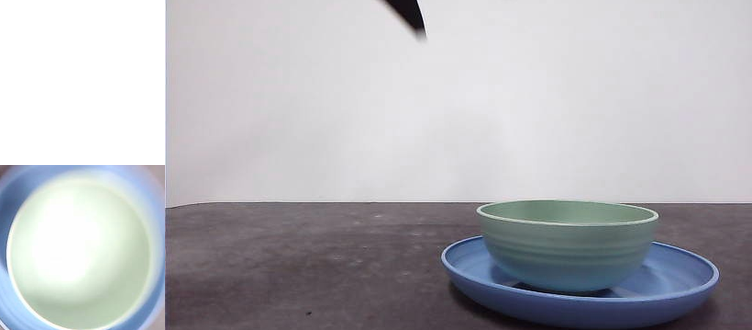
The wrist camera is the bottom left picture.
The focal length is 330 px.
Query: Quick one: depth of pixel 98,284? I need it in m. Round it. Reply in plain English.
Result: 0.34 metres, roughly.
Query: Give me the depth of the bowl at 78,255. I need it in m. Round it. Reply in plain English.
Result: Its depth is about 0.35 metres.
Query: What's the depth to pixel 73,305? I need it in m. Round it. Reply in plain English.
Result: It's about 0.32 metres away.
